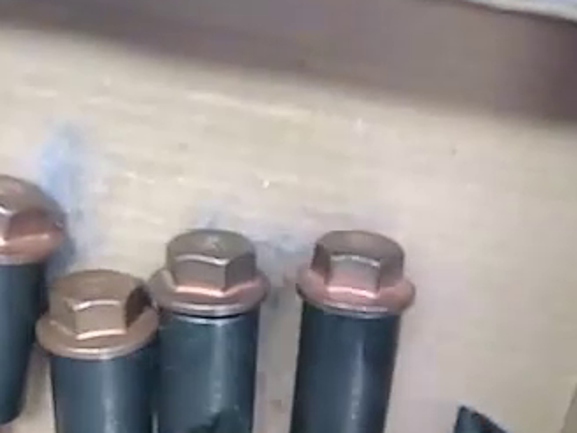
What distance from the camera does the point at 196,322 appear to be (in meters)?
0.132

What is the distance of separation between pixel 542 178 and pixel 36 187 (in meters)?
0.088

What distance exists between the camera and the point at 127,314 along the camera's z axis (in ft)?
0.439

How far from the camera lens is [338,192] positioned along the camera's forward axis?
5.66 inches

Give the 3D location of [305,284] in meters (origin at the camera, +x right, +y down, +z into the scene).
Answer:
(0.003, 0.011, 0.133)

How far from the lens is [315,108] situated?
14.0 centimetres

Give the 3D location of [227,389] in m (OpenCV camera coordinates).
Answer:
(-0.011, 0.030, 0.137)

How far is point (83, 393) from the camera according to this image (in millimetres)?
138

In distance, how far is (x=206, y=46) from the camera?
13.8 centimetres

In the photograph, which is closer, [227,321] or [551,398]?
[227,321]

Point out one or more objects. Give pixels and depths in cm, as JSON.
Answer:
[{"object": "black sleeve", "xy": [342, 384], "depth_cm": 13.4}]

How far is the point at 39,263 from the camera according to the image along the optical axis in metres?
0.135

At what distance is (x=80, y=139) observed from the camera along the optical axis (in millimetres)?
143

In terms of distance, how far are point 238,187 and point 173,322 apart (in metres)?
0.028

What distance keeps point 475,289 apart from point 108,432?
2.86 inches

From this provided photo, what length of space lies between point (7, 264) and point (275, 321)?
0.049 meters
